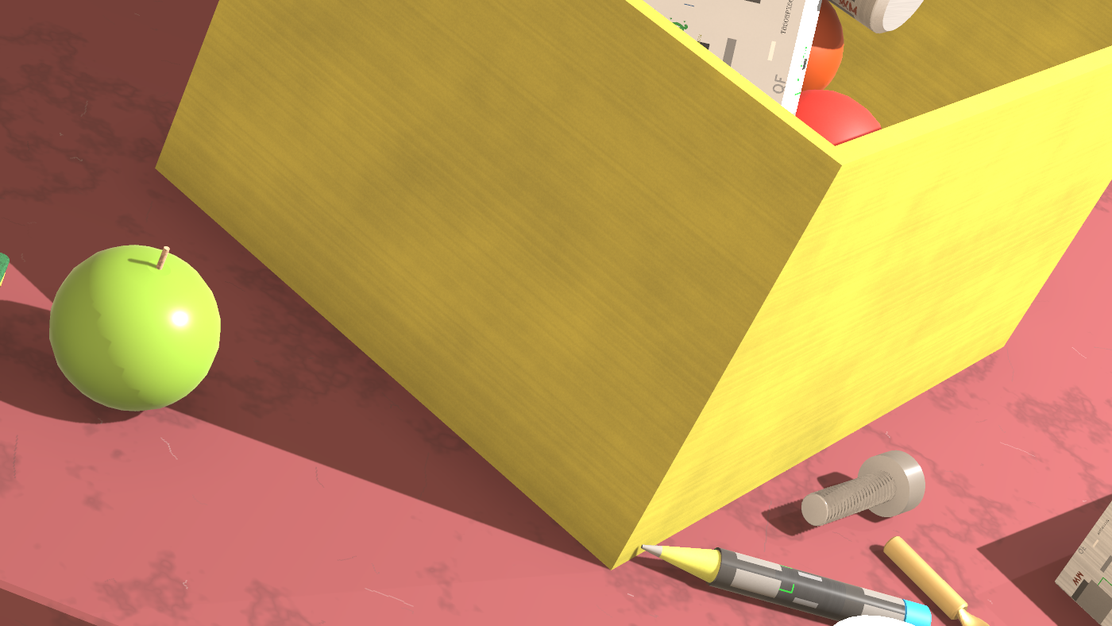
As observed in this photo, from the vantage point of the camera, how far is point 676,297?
96.0 cm

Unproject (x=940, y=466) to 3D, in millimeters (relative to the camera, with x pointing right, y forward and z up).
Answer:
(196, 1195, -78)

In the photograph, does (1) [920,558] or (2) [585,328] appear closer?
(2) [585,328]

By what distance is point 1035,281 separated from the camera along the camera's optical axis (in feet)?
4.210

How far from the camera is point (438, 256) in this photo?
1029 mm

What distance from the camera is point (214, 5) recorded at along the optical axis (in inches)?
49.93

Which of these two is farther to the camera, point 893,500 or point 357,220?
point 893,500

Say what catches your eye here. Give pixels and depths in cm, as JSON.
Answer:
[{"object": "bolt", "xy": [872, 490], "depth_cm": 110.8}]

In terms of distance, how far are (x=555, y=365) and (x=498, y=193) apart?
0.078m

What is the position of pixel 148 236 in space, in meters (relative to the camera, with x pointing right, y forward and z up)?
(-0.186, 1.071, 0.035)

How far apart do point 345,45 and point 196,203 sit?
12.7cm

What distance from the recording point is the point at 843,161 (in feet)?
2.966

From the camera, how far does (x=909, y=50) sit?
1.308 metres

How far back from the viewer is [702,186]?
37.01 inches

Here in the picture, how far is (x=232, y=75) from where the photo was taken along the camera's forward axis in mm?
1075

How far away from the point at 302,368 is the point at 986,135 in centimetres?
31.9

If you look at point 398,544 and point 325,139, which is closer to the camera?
point 398,544

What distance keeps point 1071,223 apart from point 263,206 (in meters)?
0.449
